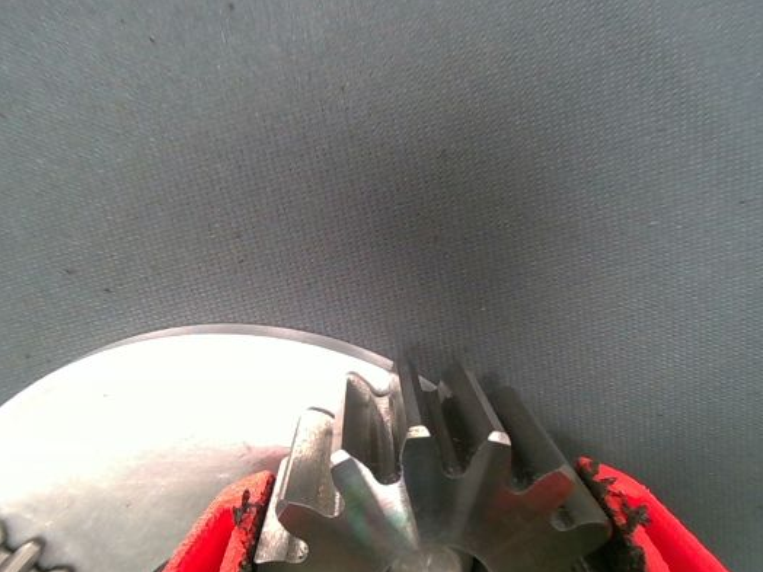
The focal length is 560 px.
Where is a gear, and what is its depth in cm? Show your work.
Location: (431, 530)
Edges: (264, 529), (609, 529)
Span in the image = 609 − 264 = 345 px
Real span ≈ 4.7 cm
Depth = focal length × real span ÷ span in the image = 560 × 4.7 ÷ 345 = 7.6 cm
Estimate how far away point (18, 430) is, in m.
0.100
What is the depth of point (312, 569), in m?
0.074
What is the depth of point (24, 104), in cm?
9.1
